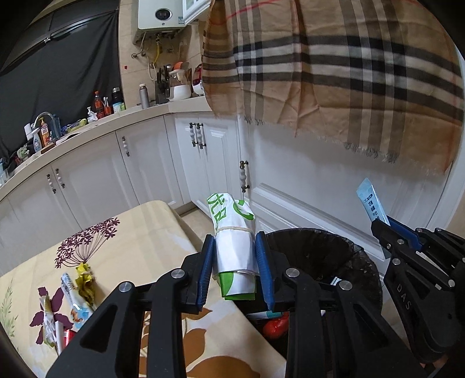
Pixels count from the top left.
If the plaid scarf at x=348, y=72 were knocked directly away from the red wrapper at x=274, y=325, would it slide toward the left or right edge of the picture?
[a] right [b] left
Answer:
[a] right
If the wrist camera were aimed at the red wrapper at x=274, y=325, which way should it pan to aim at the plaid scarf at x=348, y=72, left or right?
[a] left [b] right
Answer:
[b] right
